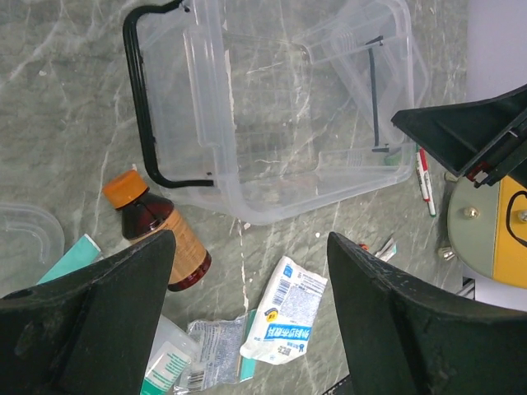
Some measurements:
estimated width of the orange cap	27 mm
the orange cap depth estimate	229 mm
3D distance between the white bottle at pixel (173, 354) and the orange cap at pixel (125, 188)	133 mm
